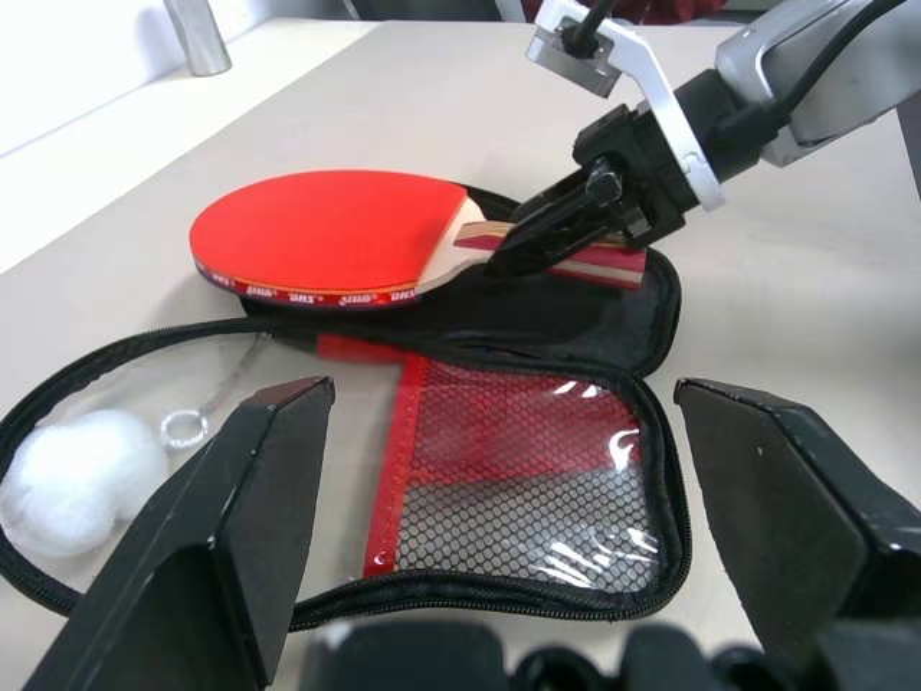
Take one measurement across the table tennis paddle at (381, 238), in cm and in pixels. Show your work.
Physical size: about 17.3 cm
Endpoints: (190, 238), (500, 238)
Size in the image = 500 - 190 = 310 px
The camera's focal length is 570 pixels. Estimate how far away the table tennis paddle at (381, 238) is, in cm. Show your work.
Depth = focal length * physical size / size in the image = 570 * 17.3 / 310 = 31.8 cm
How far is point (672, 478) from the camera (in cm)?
23.4
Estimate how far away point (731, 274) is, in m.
0.332
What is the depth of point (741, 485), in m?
0.081
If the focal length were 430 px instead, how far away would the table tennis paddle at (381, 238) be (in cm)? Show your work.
Depth = focal length * physical size / size in the image = 430 * 17.3 / 310 = 24.0 cm
